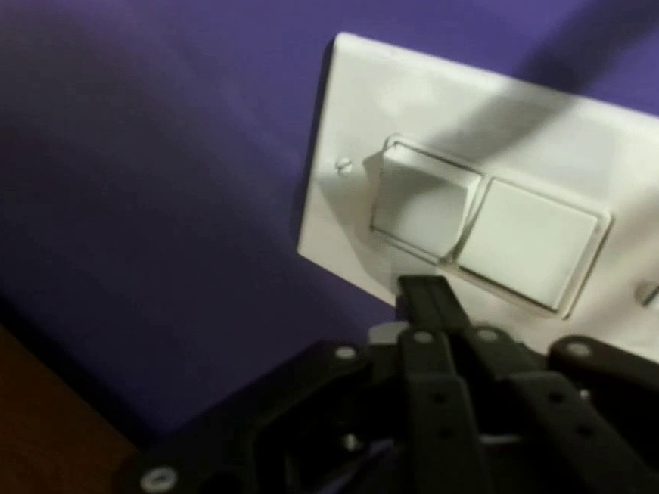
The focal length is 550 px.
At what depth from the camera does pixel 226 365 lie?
263 mm

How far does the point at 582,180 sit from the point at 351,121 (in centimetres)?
7.2

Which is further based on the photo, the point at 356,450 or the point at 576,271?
the point at 576,271

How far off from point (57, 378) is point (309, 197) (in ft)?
0.724

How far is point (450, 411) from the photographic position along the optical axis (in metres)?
0.094

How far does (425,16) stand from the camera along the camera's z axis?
6.23 inches

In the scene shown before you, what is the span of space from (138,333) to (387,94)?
0.657ft

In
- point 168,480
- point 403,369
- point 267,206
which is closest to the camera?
point 168,480

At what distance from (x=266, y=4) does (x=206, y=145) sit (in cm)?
6.2

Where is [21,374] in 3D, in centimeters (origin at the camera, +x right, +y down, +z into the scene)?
(-18.0, 7.5, 32.1)

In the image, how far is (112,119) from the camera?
25.7cm

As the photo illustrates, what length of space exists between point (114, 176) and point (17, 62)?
0.090 m

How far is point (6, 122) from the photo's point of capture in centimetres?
31.7

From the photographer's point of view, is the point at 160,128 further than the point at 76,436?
No

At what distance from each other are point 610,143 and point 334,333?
0.394 feet

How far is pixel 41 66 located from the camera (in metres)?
0.280

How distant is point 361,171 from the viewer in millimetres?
181

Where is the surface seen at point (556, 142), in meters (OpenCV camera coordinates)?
(0.058, -0.027, 0.143)

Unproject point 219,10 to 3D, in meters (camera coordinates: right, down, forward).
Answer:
(-0.040, -0.086, 0.202)

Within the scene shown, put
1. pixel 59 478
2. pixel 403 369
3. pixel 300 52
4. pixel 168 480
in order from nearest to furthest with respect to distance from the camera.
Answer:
1. pixel 168 480
2. pixel 403 369
3. pixel 300 52
4. pixel 59 478

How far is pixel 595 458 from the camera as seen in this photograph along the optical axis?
0.081 metres

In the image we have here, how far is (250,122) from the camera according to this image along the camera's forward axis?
0.683ft

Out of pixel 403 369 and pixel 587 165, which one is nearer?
pixel 403 369
